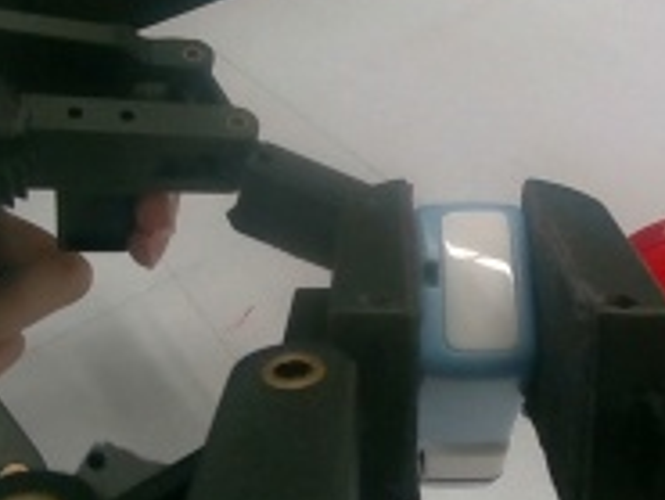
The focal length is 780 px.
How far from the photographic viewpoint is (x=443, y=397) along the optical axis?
91 millimetres

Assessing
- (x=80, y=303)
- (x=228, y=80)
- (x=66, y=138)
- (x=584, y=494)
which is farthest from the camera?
(x=228, y=80)

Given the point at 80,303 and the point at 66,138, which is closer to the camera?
the point at 66,138

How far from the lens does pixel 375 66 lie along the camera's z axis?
0.396 metres

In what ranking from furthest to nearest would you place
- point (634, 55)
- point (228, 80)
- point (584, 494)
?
point (228, 80) > point (634, 55) > point (584, 494)

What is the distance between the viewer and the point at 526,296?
3.52 inches

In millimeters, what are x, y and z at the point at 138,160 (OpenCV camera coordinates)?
(-39, -18, 161)

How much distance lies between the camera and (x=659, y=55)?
34.8 cm

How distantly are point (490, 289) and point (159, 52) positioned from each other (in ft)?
0.359

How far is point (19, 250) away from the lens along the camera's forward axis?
0.642ft

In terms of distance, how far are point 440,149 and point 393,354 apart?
0.854 ft

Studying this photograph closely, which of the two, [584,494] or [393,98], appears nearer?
[584,494]

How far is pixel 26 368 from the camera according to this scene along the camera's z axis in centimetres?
28.0

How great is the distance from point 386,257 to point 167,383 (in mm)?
190

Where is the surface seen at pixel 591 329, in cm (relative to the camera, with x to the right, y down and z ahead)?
(2.4, 0.7, 7.2)

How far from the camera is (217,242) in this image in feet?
1.022

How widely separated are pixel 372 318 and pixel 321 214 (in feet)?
0.312

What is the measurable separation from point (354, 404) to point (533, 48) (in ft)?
1.128

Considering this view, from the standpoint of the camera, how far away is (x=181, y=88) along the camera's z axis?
0.569 feet

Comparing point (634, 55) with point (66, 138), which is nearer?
point (66, 138)

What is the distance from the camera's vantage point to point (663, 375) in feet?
0.236

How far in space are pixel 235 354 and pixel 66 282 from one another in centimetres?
7.7

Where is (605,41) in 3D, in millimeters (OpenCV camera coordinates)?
(134, -102, 368)
